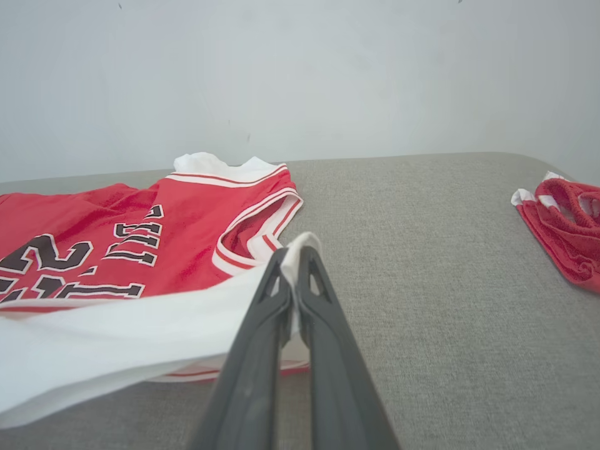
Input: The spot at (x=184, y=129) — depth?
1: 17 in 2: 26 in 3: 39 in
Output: 2
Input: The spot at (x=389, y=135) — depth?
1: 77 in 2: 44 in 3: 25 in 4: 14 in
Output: 3
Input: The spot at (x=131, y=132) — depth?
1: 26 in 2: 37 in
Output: 1
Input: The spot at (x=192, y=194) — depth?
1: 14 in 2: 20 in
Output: 1
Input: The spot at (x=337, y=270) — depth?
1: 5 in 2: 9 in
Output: 2
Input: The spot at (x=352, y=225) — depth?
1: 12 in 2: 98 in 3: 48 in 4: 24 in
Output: 1
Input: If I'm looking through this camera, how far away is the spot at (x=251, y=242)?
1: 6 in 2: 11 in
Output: 2
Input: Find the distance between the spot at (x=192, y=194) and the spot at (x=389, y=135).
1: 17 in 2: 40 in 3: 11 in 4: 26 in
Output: 1
